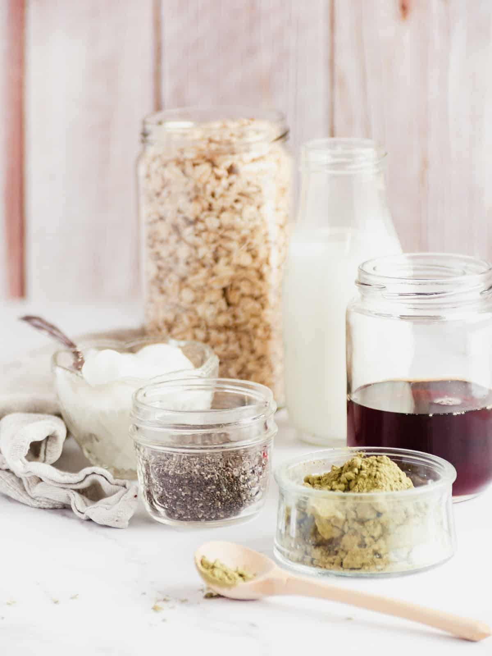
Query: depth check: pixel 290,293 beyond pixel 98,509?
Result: Yes.
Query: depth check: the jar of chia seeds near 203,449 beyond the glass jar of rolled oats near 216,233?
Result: No.
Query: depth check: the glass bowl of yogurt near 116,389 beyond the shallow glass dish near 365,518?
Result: Yes.
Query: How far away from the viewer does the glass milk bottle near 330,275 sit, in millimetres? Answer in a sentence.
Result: I'd estimate 825mm.
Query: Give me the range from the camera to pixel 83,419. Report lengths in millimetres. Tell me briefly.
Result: Depth: 794mm.
